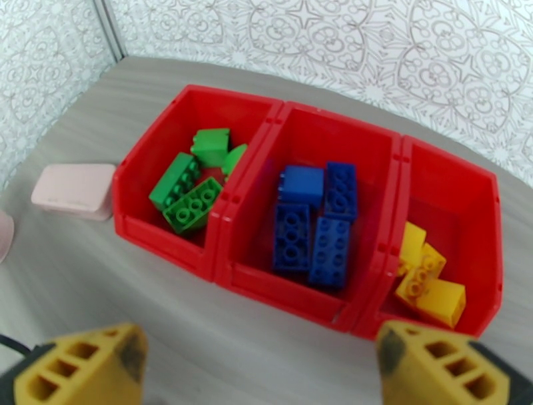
Suppose both were swapped for identical balls at the same spots. Which ball would appear tinier, the green studded brick seen at 212,142 or the yellow brick seen at 441,301? the green studded brick
To crop the small blue brick seen at 293,218 out of this picture while leaving the yellow brick seen at 441,301 in, which edge, right or left, should the crop come from? left
In Hebrew reading order, which of the green studded brick seen at 212,142 or the yellow brick seen at 441,301 would be read first? the yellow brick
Of the two ends of the x-interval covering the green studded brick seen at 212,142 and the small blue brick seen at 293,218, which, left or right, is set by the green studded brick seen at 212,142? left
